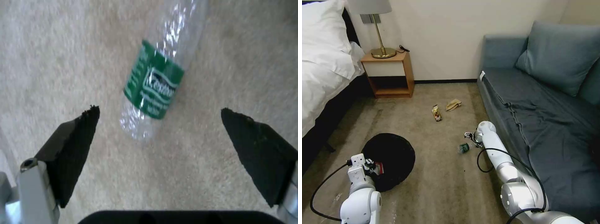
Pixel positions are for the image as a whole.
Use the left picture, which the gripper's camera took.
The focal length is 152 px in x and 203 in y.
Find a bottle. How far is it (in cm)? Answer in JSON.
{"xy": [155, 83], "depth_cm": 17.5}
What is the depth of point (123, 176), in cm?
29.0
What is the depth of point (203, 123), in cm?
22.0
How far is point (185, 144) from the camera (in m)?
0.235
